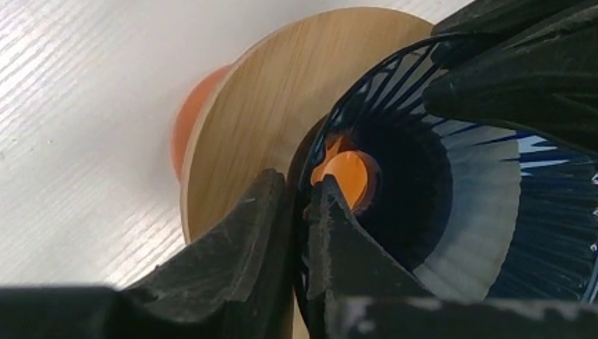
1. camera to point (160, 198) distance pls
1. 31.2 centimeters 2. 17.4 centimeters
1.
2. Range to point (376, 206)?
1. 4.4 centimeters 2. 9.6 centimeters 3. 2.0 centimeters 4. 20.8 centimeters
4.
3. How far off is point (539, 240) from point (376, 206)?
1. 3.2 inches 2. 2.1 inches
2.
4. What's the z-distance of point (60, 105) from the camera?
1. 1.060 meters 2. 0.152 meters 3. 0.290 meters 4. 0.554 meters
3.
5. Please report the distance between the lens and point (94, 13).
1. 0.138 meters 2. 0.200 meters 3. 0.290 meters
3.
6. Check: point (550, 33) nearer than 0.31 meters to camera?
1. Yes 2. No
1.
